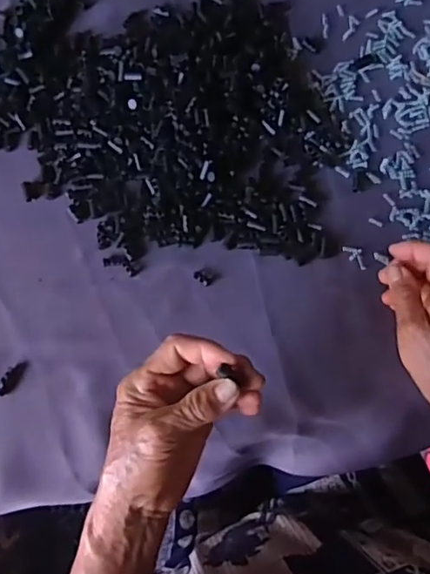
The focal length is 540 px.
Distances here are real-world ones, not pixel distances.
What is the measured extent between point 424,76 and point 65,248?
38.9 centimetres

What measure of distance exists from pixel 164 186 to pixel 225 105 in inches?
3.80

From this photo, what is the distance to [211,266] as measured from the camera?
485 millimetres

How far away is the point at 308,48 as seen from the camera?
54.6 cm

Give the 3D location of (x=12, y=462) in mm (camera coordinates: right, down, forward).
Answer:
(-166, 143, 452)

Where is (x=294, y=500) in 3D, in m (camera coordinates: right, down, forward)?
(0.075, 0.200, 0.511)

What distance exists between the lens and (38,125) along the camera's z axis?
0.53 meters

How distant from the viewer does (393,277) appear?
43.6 centimetres

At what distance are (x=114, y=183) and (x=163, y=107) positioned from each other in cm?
8.4

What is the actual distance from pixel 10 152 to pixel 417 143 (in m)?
0.39

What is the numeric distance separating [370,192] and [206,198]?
15.3cm

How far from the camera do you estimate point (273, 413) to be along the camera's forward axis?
1.486ft

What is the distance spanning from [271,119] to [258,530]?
0.37m

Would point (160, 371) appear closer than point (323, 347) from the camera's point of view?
Yes

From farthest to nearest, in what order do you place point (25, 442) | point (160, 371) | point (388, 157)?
point (388, 157) → point (25, 442) → point (160, 371)

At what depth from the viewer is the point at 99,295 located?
487mm

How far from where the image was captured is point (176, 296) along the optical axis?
48.2 centimetres

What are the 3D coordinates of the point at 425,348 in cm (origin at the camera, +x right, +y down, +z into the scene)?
(15.7, 4.6, 40.0)

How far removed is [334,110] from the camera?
0.52m

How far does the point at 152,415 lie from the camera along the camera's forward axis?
1.083ft

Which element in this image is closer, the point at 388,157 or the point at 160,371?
the point at 160,371

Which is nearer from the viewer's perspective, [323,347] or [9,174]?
[323,347]

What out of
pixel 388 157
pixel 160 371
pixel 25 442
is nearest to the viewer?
pixel 160 371
